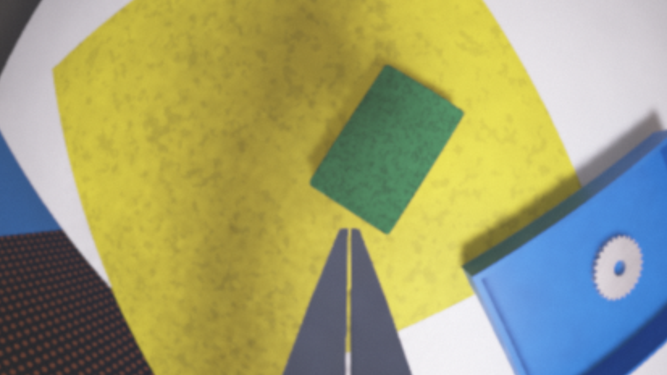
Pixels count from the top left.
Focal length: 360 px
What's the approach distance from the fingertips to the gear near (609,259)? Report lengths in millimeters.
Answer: around 82 millimeters
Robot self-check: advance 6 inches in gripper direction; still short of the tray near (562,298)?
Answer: no
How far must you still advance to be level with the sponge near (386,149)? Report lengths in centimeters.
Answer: around 10.7 centimeters
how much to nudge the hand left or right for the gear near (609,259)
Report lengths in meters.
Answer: right by 0.208 meters
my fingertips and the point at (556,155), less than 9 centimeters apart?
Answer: no
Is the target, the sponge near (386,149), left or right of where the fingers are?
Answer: right
